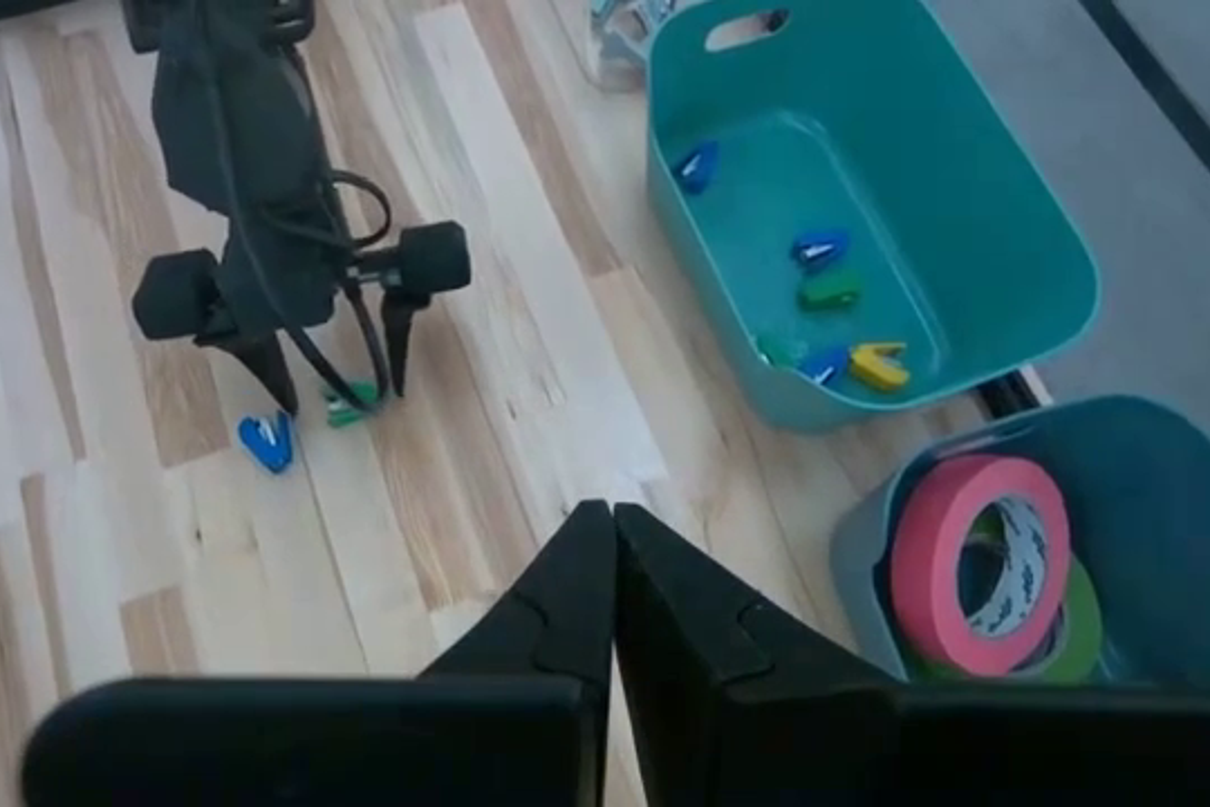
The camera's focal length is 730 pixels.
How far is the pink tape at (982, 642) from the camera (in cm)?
39.3
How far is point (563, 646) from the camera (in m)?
0.064
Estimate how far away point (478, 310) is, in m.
0.510
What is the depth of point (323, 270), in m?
0.353
